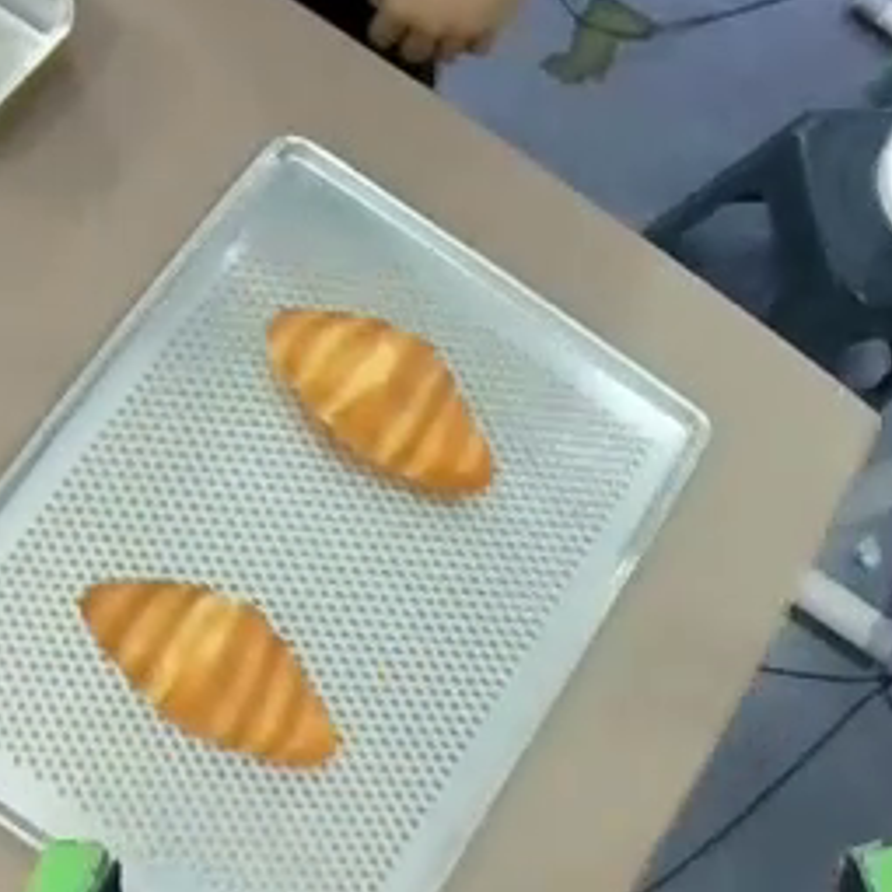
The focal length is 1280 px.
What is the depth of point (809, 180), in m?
1.370
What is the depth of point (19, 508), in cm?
63.8
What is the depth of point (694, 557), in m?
0.731
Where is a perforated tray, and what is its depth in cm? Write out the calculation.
Position in the image: (529, 383)
Endpoints: (55, 411), (532, 741)
Size in the image = sqrt((532 - 55)^2 + (741 - 411)^2) = 580 px
Actual size: about 31.1 cm
Distance from the camera = focal length * actual size / size in the image = 1280 * 31.1 / 580 = 68.6 cm
